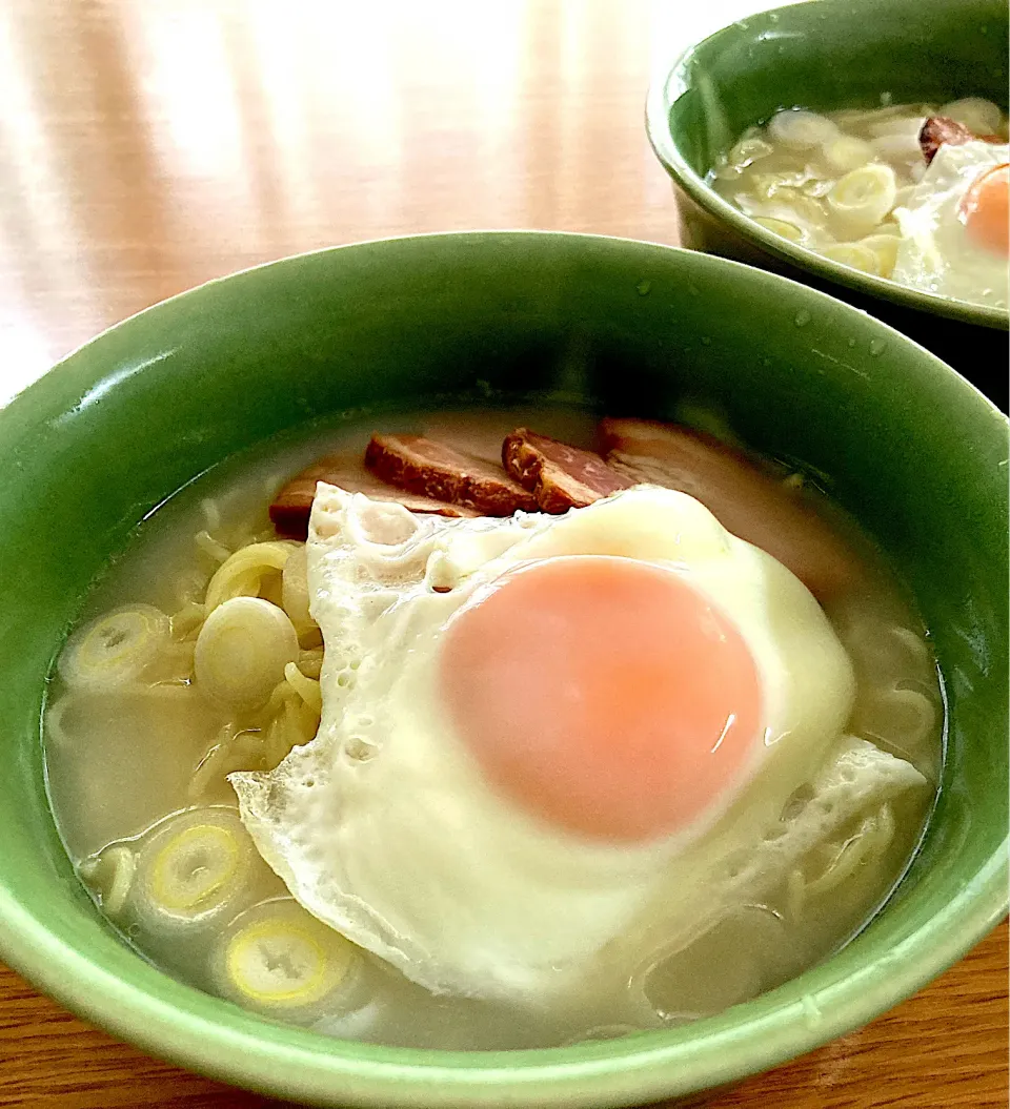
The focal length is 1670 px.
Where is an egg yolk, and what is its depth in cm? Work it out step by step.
Position in the image: (602, 696)
Endpoints: (446, 631), (748, 755)
Apparent size = sqrt((748 - 446)^2 + (755 - 631)^2) = 326 px
True size: about 4.9 cm
Depth = focal length * true size / apparent size = 1670 * 4.9 / 326 = 25.1 cm
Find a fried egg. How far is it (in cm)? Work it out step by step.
Position in the image: (542, 733)
Endpoints: (259, 849), (820, 611)
Apparent size = sqrt((820 - 259)^2 + (849 - 611)^2) = 609 px
True size: about 9.2 cm
Depth = focal length * true size / apparent size = 1670 * 9.2 / 609 = 25.2 cm
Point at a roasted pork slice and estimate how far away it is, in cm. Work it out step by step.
Position in the image: (732, 495)
Endpoints: (604, 419), (852, 570)
Apparent size = sqrt((852 - 604)^2 + (570 - 419)^2) = 290 px
True size: about 5.3 cm
Depth = focal length * true size / apparent size = 1670 * 5.3 / 290 = 30.5 cm
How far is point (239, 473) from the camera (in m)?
0.32
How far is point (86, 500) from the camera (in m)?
0.29
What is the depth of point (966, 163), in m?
0.41
